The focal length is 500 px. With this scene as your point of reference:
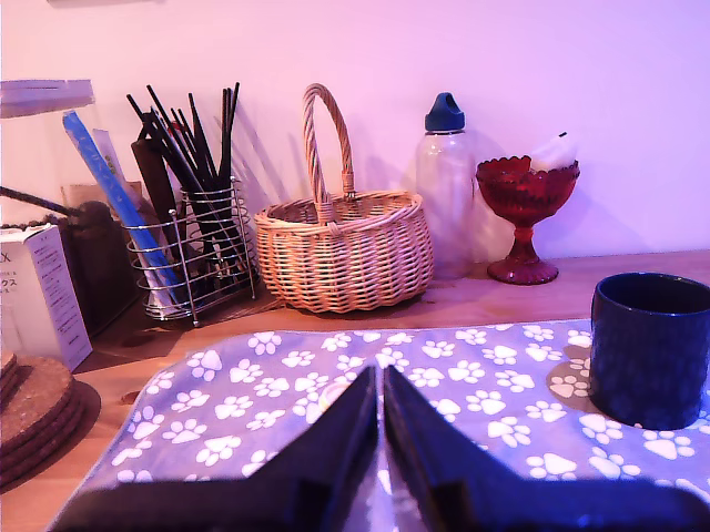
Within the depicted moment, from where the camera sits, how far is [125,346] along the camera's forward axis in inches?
23.29

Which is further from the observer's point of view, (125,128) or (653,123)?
(125,128)

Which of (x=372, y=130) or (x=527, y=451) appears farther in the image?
(x=372, y=130)

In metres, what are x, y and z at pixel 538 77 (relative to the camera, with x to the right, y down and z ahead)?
(0.232, -0.250, 0.649)

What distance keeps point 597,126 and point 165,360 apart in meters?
0.610

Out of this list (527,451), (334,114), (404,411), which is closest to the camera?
(404,411)

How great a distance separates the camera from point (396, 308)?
0.614 meters

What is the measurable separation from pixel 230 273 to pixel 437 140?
0.327 meters

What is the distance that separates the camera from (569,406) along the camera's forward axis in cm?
39.4

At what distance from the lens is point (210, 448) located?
1.324ft

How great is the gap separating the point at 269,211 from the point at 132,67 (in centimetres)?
27.6

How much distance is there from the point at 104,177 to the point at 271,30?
0.966 feet

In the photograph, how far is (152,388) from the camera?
452mm

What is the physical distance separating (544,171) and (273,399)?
0.400 m

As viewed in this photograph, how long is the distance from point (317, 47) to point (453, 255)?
330 millimetres

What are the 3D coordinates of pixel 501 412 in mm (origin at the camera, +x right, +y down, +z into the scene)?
(114, 113, 399)

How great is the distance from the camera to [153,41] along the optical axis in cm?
67.1

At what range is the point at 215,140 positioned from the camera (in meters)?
0.709

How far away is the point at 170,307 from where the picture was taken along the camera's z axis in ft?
2.025

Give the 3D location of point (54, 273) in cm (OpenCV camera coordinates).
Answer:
(-30.2, 0.3, 50.0)

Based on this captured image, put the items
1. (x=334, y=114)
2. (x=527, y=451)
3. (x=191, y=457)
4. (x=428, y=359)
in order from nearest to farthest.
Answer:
(x=527, y=451) → (x=191, y=457) → (x=428, y=359) → (x=334, y=114)

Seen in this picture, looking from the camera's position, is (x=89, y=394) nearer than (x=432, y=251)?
Yes

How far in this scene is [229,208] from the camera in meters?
0.657
